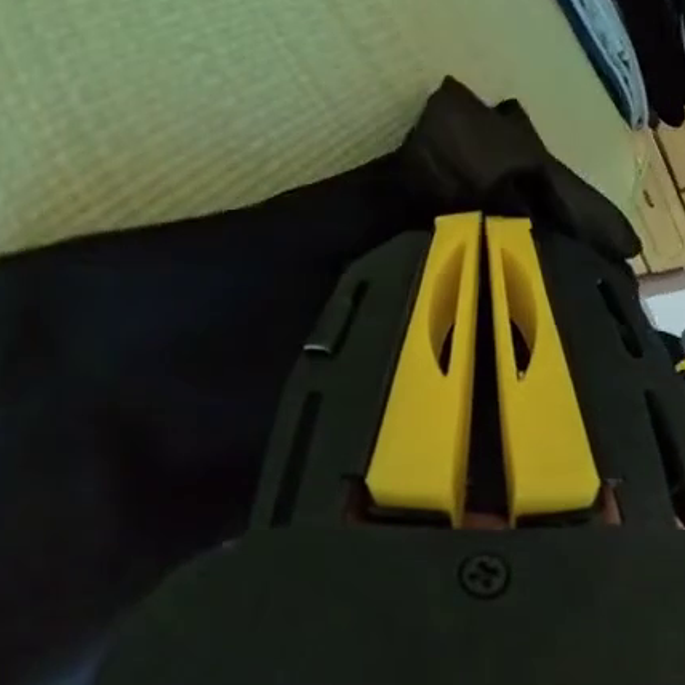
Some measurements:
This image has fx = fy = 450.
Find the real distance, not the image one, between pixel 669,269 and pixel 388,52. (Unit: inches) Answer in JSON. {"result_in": 74}
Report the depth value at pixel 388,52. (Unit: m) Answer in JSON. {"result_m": 0.27}
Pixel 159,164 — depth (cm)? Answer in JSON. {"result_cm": 19}
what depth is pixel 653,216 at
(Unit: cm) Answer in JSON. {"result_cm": 139}
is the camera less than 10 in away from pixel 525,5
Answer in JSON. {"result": false}
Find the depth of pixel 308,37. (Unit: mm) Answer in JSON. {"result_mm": 235}
